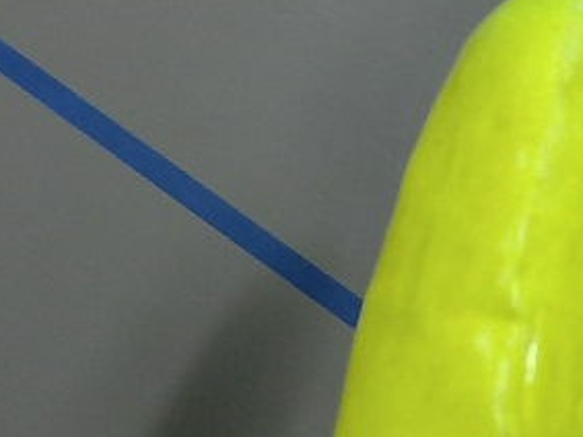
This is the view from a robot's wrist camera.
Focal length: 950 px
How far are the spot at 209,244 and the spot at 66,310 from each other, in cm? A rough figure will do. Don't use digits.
Five centimetres

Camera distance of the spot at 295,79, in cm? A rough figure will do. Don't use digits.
Thirty-four centimetres

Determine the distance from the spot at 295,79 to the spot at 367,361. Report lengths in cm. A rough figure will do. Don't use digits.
Twenty-one centimetres

